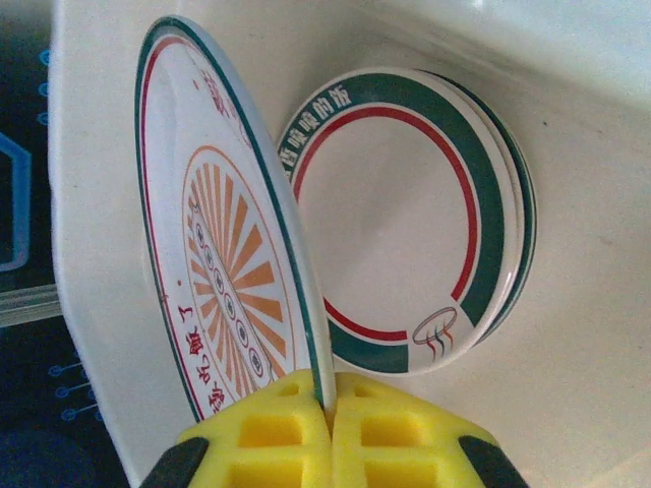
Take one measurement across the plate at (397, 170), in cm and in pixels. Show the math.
Actual size ≈ 16.3 cm
Opposite edges: (367, 69), (449, 361)
Size in pixels = √((449 − 367)² + (361 − 69)²) = 303 px
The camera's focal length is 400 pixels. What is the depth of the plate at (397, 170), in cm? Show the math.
Depth = focal length × actual size / size in pixels = 400 × 16.3 / 303 = 21.5 cm
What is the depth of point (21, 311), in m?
0.616
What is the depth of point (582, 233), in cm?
19.3
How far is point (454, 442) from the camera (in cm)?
6.1
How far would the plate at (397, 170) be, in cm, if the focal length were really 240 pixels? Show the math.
Depth = focal length × actual size / size in pixels = 240 × 16.3 / 303 = 12.9 cm
